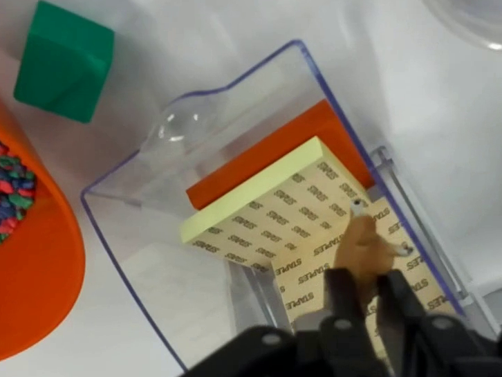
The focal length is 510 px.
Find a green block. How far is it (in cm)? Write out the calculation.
Position in the image: (67, 54)
Opposite edges: (48, 110), (80, 16)
Span in pixels = √((80 - 48)² + (110 - 16)²) = 99 px
Physical span ≈ 3.9 cm
Distance from the camera = focal length · physical span / span in pixels = 510 · 3.9 / 99 = 20.1 cm
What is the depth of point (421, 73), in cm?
25.0
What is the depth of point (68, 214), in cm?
19.1
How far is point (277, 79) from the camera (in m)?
0.239
